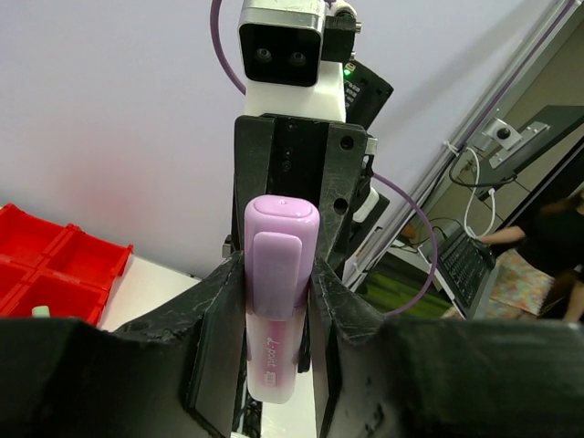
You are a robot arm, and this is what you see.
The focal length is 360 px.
**Given point (548, 173) and point (157, 72), return the one farther from the camera.**
point (548, 173)

**In this picture, how far from the camera is point (95, 92) in inches?**
27.4

**Say the depth of point (165, 421). In inches, please.**
2.5

**Depth to point (381, 291), please. In inches, please.**
117.7

**What's the camera's distance to point (149, 234) in inches?**
33.8

**What distance is point (411, 287) from the camera at in inches?**
129.0

**Please give distance of point (165, 421) from point (548, 173). In inches, please.**
146.3

**If you measured straight from point (381, 291) to point (95, 92) with a ruler, what would you get in inches?**
106.0

